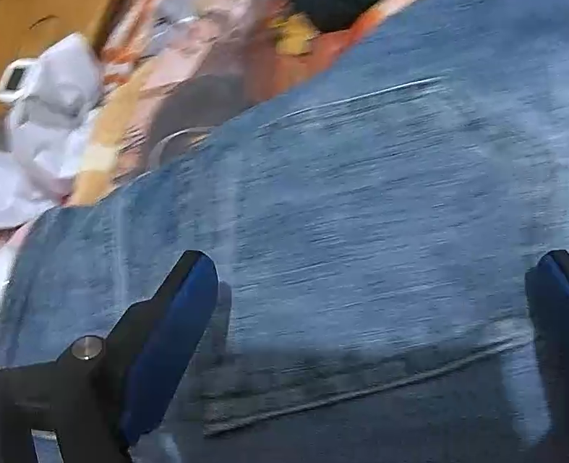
**How much distance separates the camera from the jeans @ (483, 177)? In inches, please.**
Around 5.5 in.

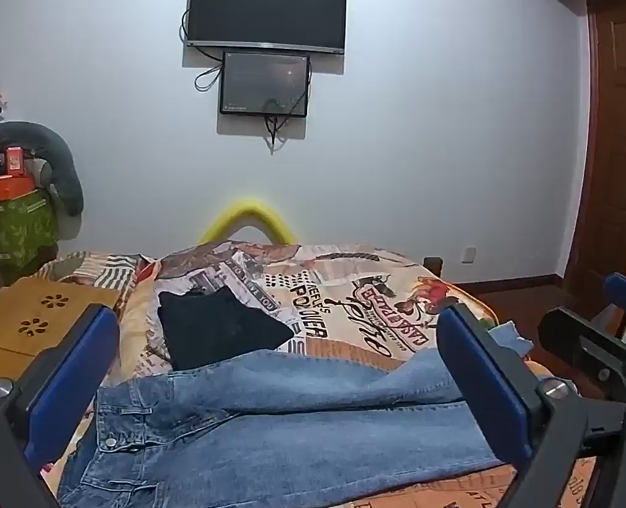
**How much distance separates the camera from the spot at (334, 236)? In inches, please.**
Around 78.4 in.

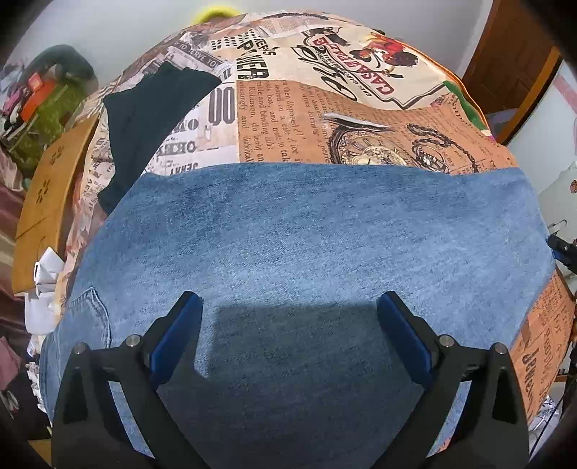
**How much distance separates the camera from the dark folded garment @ (144, 123)? In inches, please.**
Around 11.6 in.

